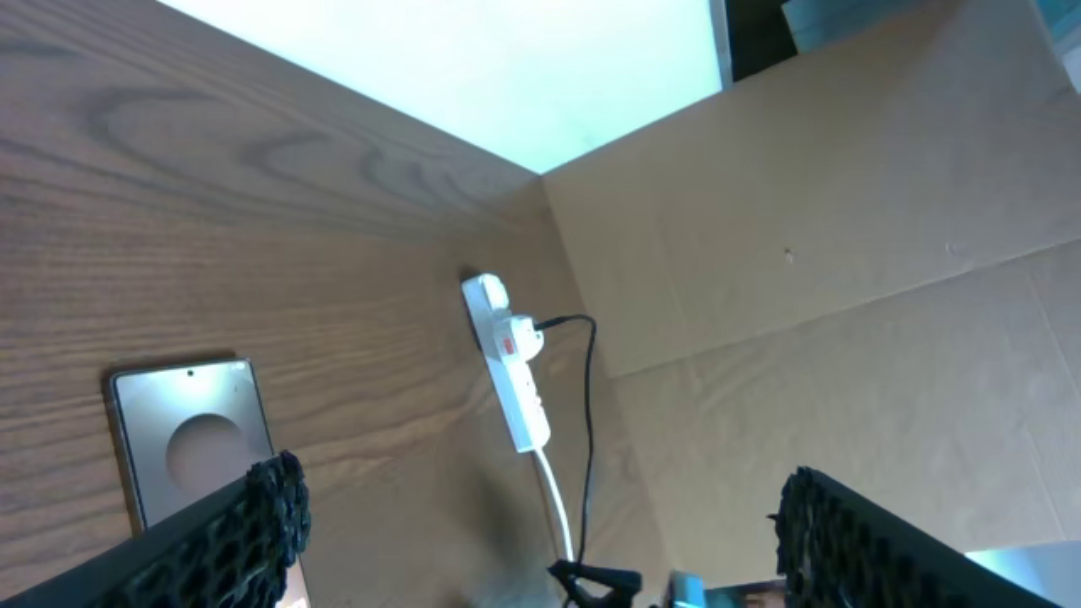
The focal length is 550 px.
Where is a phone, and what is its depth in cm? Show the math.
Location: (193, 433)
Opposite edges: (121, 453), (263, 417)
Apparent size = √((263 − 121)² + (453 − 417)²) = 146 px
Physical size ≈ 8.0 cm
Depth = focal length × physical size / apparent size = 550 × 8.0 / 146 = 30.1 cm
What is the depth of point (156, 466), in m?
0.273
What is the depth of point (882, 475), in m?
0.856
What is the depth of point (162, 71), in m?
0.359
